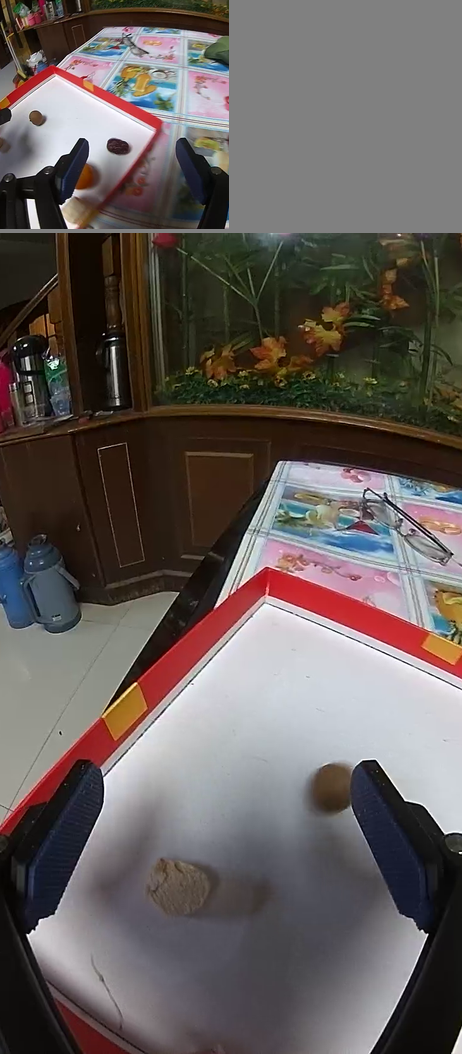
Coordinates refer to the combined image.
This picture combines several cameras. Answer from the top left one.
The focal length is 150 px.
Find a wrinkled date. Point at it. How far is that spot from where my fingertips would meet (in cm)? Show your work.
Where the fingertips would meet: at (132, 143), depth ~ 12.9 cm
Wrinkled date: at (118, 145), depth ~ 16.0 cm
Ahead = object depth - fingertip depth = 16.0 - 12.9 = 3.1 cm
Right of the fingertips ~ -1.6 cm
Down from the fingertips ~ 1.1 cm
Total distance = sqrt(ahead**2 + right**2 + down**2) = sqrt(3.1**2 + (-1.6)**2 + 1.1**2) = 3.7 cm
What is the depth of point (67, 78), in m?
0.258
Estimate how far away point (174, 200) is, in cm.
12.5
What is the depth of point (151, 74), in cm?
28.6
